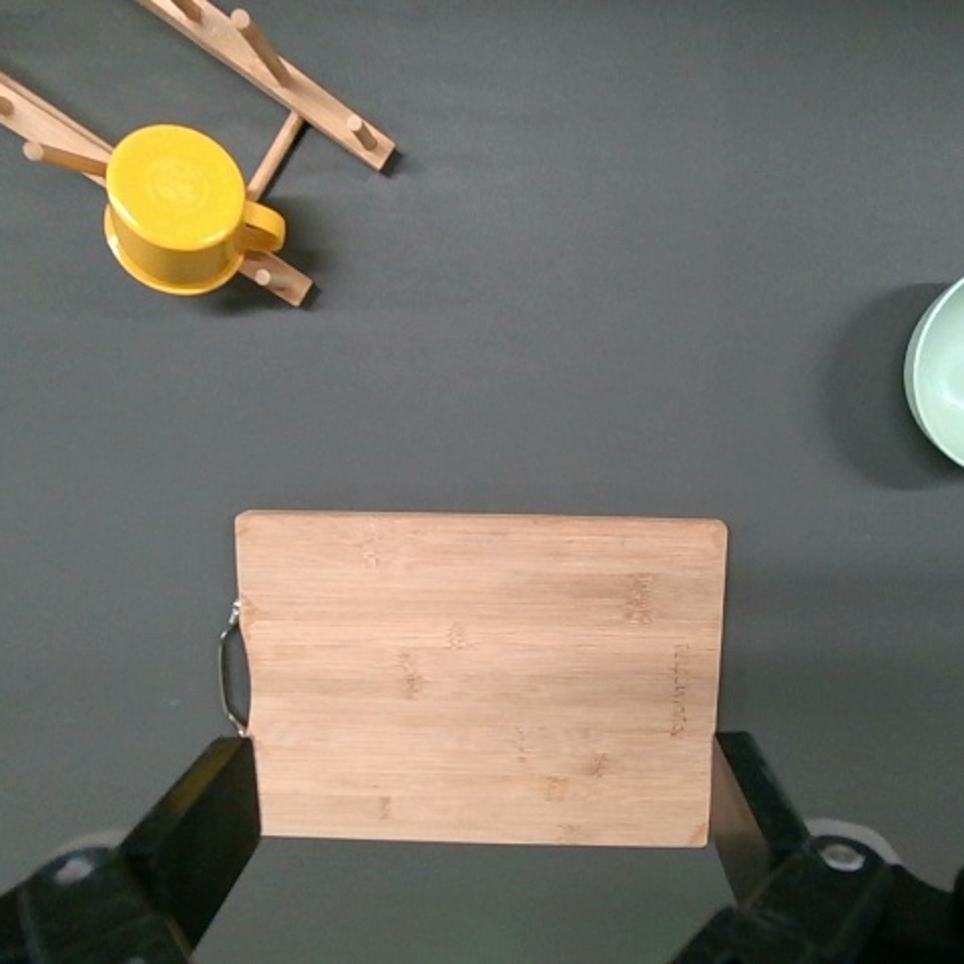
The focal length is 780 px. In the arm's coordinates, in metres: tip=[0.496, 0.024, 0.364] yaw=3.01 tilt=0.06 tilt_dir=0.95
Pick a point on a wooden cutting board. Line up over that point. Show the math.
Wooden cutting board: at (483, 671)
Where the gripper would land: (535, 507)
Gap right in the picture ~ -0.039 m
Gap up in the picture ~ -0.112 m
Picture right, in the arm's axes = (cos(yaw), sin(yaw)) = (cos(3.01), sin(3.01)) = (-0.991, 0.131)
Picture up, in the arm's axes = (-sin(yaw), cos(yaw)) = (-0.131, -0.991)
Move = gap right * picture right + gap up * picture up = -0.039 * (-0.991, 0.131) + (-0.112) * (-0.131, -0.991) = (0.053, 0.106) m
New position = tip + move = (0.496, 0.024) + (0.053, 0.106) = (0.549, 0.130) m
Length of the move = sqrt(0.053**2 + 0.106**2) = 0.119 m
Lined up already (within 0.02 m)? 0.119 >= 0.02, so no
